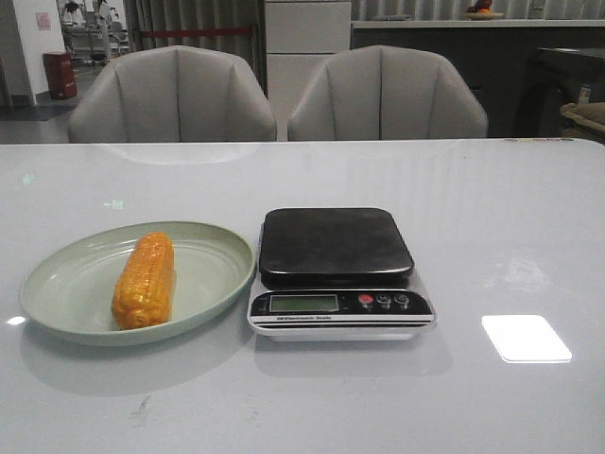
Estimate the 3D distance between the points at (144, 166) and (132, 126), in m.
0.410
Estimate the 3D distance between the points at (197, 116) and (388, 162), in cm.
58.5
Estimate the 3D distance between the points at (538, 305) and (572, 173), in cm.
44.8
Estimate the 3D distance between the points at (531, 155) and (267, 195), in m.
0.512
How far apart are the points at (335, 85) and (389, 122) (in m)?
0.171
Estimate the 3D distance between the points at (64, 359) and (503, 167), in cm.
71.4
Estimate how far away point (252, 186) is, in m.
0.720
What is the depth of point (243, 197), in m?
0.680
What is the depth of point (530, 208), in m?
0.626
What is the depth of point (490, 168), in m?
0.788
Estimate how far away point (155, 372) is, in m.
0.343
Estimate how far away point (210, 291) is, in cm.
42.6
